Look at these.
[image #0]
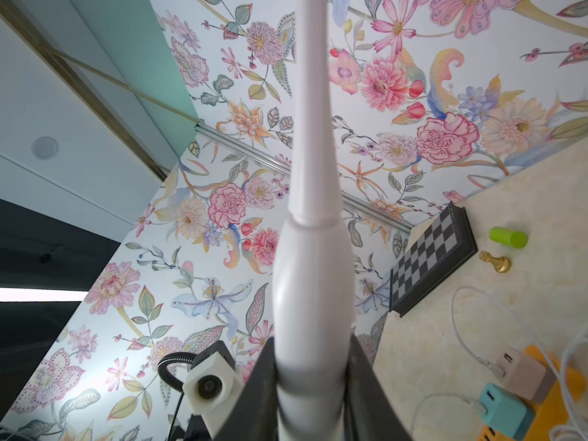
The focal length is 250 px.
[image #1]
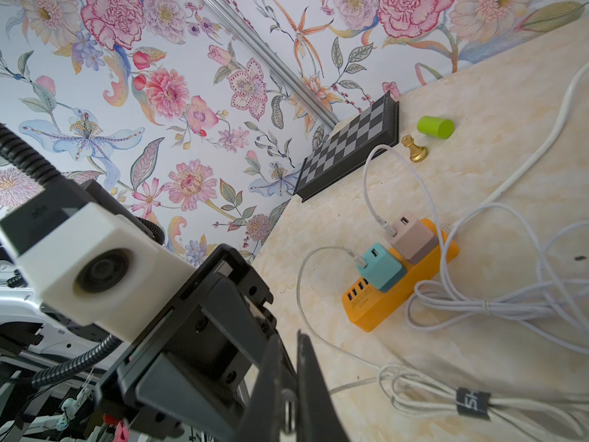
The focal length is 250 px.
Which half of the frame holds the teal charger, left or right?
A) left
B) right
B

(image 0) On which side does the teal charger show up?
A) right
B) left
A

